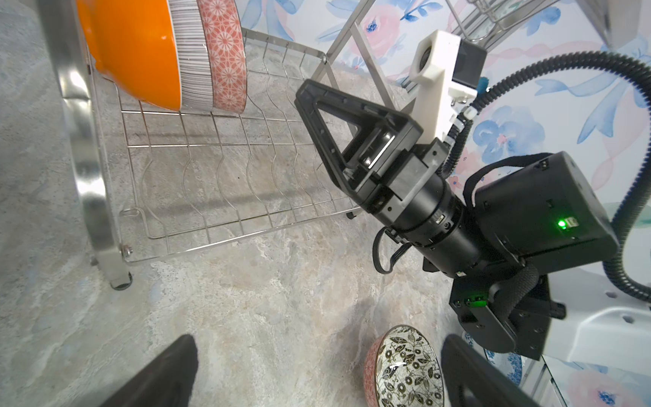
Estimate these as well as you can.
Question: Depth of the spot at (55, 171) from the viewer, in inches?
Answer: 9.2

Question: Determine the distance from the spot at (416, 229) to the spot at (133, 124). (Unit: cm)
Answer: 32.3

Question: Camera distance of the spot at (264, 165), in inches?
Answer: 14.5

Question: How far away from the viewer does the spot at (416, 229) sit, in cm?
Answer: 21.0

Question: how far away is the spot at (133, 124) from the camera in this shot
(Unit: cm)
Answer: 28.9

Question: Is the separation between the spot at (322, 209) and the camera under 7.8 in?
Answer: no

